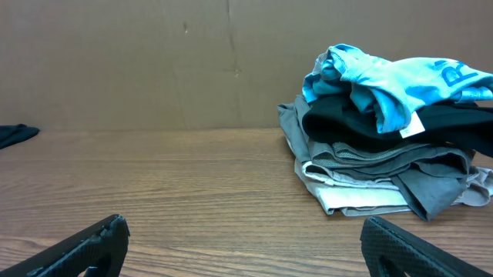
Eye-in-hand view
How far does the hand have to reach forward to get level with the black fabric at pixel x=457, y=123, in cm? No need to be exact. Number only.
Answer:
20
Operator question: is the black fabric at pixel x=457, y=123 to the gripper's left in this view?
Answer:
No.
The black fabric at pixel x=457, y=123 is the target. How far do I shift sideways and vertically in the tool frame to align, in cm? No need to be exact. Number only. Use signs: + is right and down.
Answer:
(25, 3)
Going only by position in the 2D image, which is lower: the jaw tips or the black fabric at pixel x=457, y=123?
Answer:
The jaw tips.
